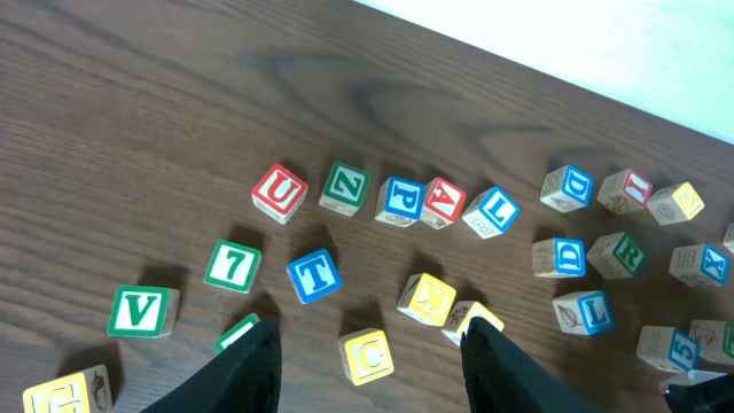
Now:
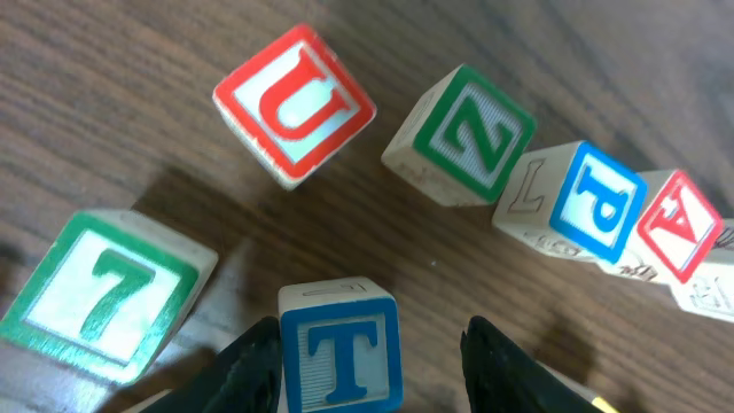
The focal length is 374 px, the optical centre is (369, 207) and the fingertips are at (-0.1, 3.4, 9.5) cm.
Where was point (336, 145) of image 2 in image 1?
[296, 200]
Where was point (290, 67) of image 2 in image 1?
[274, 178]
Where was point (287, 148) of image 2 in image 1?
[279, 205]
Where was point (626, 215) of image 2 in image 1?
[418, 199]
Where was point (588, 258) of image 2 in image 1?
[418, 222]
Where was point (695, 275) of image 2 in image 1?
[465, 219]
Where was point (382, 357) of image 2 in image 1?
[329, 270]
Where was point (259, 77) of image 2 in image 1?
[265, 184]
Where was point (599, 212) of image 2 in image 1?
[405, 201]
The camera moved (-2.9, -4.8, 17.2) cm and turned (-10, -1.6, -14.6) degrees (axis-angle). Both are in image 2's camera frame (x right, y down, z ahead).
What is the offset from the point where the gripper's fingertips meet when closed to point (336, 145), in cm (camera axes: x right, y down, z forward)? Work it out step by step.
In image 1: (296, 200)
Lens distortion: small
Corrected for the turn = (296, 200) rotated by (10, 1.6, 14.6) degrees = (318, 117)
Parallax in y = 117 - 145 = -28 px
Pixels from centre = 117 - 207 = -90 px
Depth = (focal length * move down - pixels from centre * move ahead) / parallax = (374 * (-4.8) - (-90) * 17.2) / (-28) = (-1795.2 - (-1548)) / (-28) = -247.2 / (-28) = 8.8 cm
Right of the camera = (x - centre x) * depth / focal length = (336 - 369) * 8.8 / 374 = -0.8 cm
Down from the camera = (y - centre y) * depth / focal length = (145 - 207) * 8.8 / 374 = -1.5 cm
From the fingertips = (right, down, depth) - fingertips = (-0.8, -1.5, 8.8) - (-0.1, 3.4, 9.5) = (-0.7, -4.9, -0.7) cm
If I closed now, would that point be between the fingertips? no
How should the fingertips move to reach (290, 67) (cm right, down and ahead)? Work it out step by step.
In image 1: (274, 178)
Lens distortion: small, but the parallax is too slight for a reliable depth
Depth by eye: about 9.2 cm
Right of the camera = (x - centre x) * depth / focal length = (290 - 369) * 9.2 / 374 = -1.9 cm
Down from the camera = (y - centre y) * depth / focal length = (67 - 207) * 9.2 / 374 = -3.4 cm
From the fingertips = (right, down, depth) - fingertips = (-1.9, -3.4, 9.2) - (-0.1, 3.4, 9.5) = (-1.8, -6.8, -0.3) cm
If I closed now, would that point be between the fingertips? no
